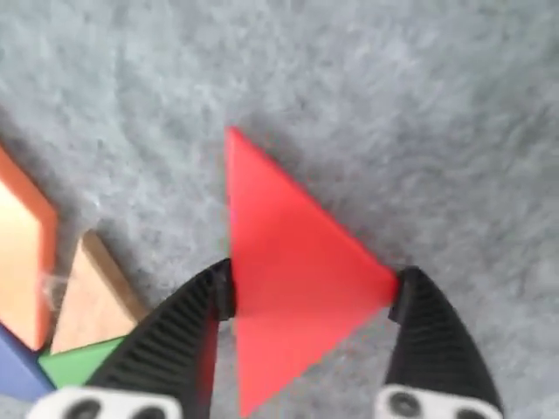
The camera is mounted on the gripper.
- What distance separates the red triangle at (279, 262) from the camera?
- 0.109 metres
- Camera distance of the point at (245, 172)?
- 0.099 metres
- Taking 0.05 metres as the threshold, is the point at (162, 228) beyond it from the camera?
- yes
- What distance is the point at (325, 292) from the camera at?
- 0.113 metres
